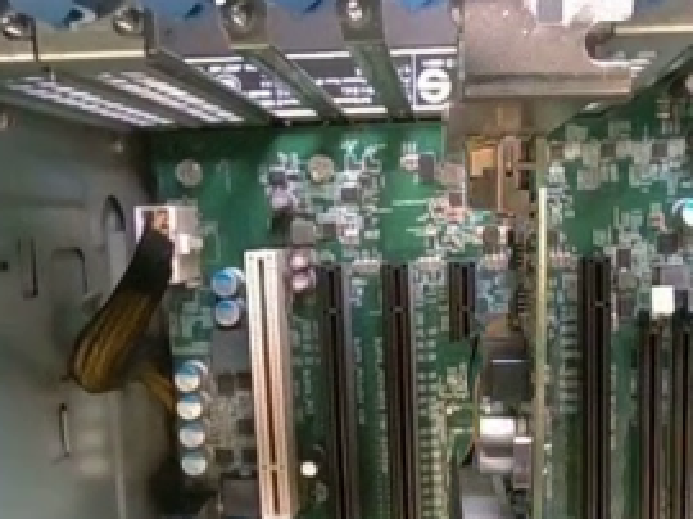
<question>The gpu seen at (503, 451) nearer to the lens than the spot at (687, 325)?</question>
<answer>Yes.</answer>
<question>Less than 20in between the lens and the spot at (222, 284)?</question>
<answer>Yes.</answer>
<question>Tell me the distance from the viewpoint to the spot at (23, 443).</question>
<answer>7.7in.</answer>
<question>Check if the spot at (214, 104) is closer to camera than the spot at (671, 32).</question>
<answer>No.</answer>
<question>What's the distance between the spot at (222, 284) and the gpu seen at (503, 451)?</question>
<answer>5.4in.</answer>
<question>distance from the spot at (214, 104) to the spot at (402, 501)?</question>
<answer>5.2in.</answer>
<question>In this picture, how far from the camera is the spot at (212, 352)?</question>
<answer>10.4in.</answer>
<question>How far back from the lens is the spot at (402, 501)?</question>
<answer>10.0in.</answer>
